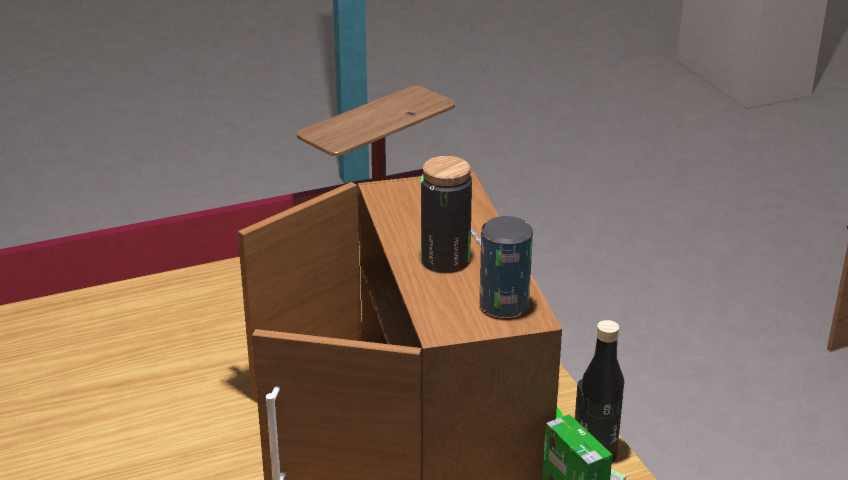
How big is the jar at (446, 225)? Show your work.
True size ≈ 15.9 cm
Edges: (446, 156), (446, 271)
Apparent size = 271 - 156 = 115 px
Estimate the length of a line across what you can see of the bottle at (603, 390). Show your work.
True size ≈ 5.7 cm
Edges: (582, 388), (622, 392)
Apparent size = √((622 - 582)² + (392 - 388)²) = 40 px
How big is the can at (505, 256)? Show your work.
True size ≈ 13.4 cm
Edges: (504, 318), (507, 216)
Apparent size = √((507 - 504)² + (318 - 216)²) = 102 px
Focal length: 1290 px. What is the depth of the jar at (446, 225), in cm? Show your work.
Depth = focal length · true size / apparent size = 1290 · 15.9 / 115 = 178.4 cm
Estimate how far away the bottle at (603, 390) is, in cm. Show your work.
Depth = focal length · true size / apparent size = 1290 · 5.7 / 40 = 183.8 cm
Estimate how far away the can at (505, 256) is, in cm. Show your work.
Depth = focal length · true size / apparent size = 1290 · 13.4 / 102 = 169.5 cm
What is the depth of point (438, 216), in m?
1.739
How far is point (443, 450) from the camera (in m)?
1.728
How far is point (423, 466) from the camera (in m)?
1.734
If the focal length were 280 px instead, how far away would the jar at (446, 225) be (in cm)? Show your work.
Depth = focal length · true size / apparent size = 280 · 15.9 / 115 = 38.7 cm
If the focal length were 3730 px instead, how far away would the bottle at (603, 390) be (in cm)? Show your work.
Depth = focal length · true size / apparent size = 3730 · 5.7 / 40 = 531.5 cm
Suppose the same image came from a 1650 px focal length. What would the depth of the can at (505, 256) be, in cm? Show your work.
Depth = focal length · true size / apparent size = 1650 · 13.4 / 102 = 216.8 cm
